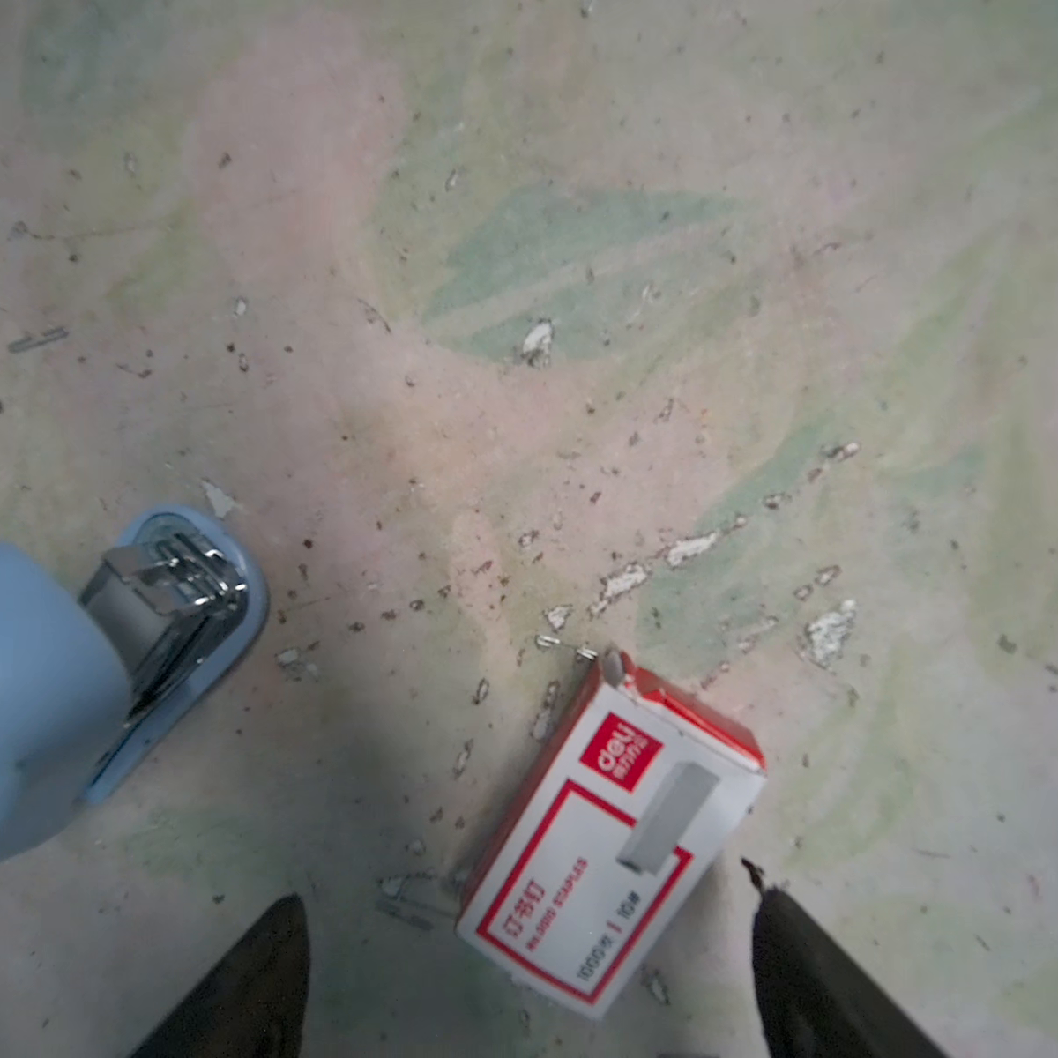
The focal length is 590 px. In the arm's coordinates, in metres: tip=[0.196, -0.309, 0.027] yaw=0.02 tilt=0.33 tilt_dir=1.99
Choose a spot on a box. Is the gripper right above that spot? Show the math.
Box: at (611, 853)
Going straight down, the gripper lands at: (526, 890)
Offset right in the picture: about 0.014 m
Offset up in the picture: about 0.008 m
Picture right, in the arm's axes = (cos(yaw), sin(yaw)) = (cos(0.02), sin(0.02)) = (1.000, 0.020)
Picture up, in the arm's axes = (-sin(yaw), cos(yaw)) = (-0.020, 1.000)
Move = offset right * picture right + offset up * picture up = 0.014 * (1.000, 0.020) + 0.008 * (-0.020, 1.000) = (0.014, 0.008) m
Target = tip + move = (0.196, -0.309) + (0.014, 0.008) = (0.210, -0.301) m
Distance to move = sqrt(0.014^2 + 0.008^2) = 0.016 m
Lined up (within 0.02 m)? 0.016 < 0.02, so yes
